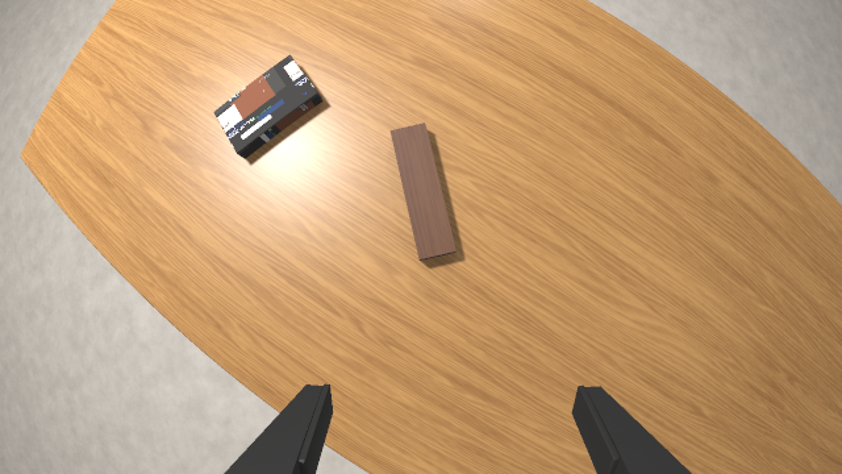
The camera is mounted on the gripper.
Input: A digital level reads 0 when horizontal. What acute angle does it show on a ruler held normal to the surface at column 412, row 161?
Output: approx. 90°
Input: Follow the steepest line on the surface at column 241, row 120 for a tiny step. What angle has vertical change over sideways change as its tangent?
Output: approx. 0°
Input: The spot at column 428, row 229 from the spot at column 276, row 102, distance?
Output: approx. 0.21 m
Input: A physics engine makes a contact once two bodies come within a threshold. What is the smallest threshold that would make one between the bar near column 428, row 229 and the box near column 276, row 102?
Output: approx. 0.09 m
